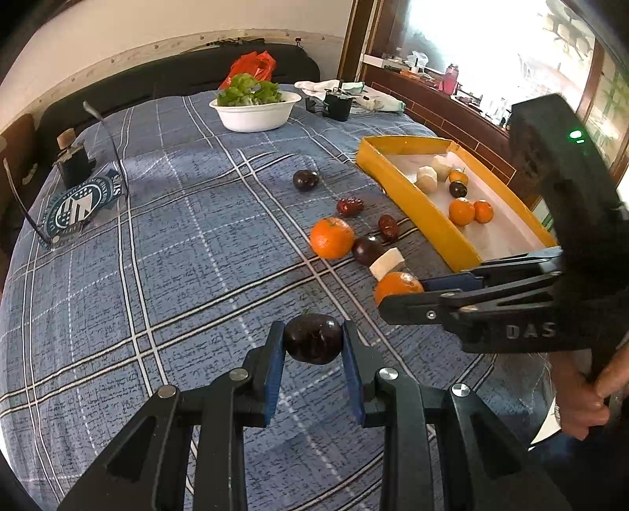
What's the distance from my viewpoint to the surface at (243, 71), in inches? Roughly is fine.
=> Close to 31 in.
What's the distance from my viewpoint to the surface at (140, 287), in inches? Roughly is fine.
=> Close to 7 in.
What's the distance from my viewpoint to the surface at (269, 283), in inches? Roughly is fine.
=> Close to 7 in.
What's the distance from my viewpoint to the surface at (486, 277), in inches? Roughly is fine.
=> Close to 6 in.
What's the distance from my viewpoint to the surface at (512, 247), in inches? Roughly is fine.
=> Close to 11 in.
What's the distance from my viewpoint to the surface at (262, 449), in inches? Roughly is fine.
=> Close to 5 in.
